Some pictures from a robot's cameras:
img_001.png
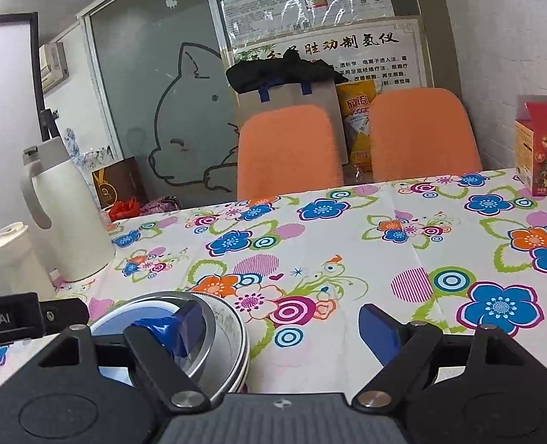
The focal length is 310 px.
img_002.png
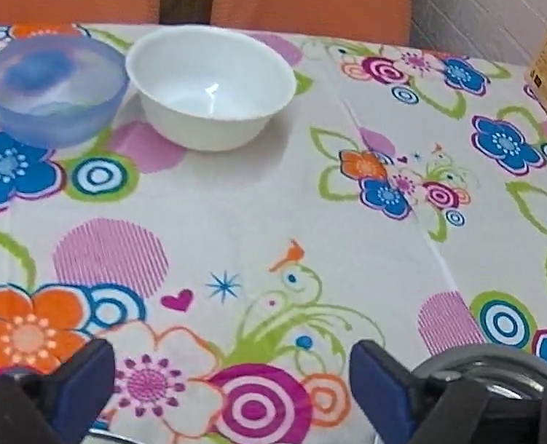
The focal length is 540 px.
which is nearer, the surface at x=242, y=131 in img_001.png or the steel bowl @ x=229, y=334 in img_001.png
steel bowl @ x=229, y=334 in img_001.png

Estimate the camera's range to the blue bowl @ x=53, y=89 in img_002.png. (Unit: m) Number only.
0.346

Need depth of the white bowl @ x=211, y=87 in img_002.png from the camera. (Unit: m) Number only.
0.392

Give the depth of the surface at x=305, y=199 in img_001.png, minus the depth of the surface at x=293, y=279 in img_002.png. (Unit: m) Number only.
0.296

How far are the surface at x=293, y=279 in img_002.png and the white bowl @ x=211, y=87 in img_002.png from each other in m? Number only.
0.166

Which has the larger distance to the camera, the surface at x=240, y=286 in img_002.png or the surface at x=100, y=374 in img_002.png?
surface at x=240, y=286 in img_002.png

